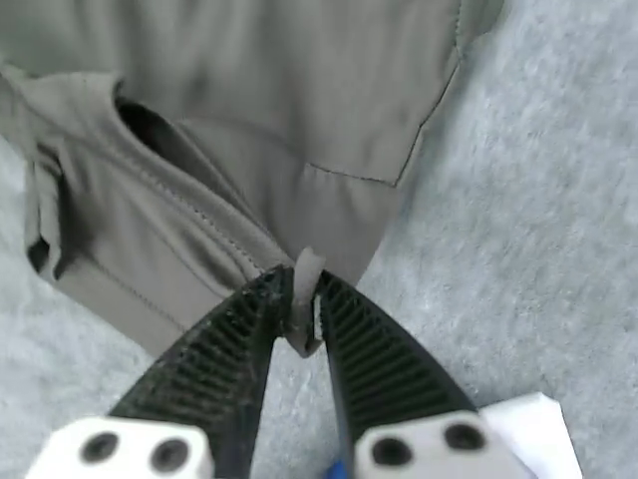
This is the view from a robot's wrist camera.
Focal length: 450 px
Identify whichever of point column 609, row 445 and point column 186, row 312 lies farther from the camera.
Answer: Point column 609, row 445
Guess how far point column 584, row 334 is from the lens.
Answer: 233mm
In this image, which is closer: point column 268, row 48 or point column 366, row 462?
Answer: Point column 366, row 462
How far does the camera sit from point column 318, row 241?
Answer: 202mm
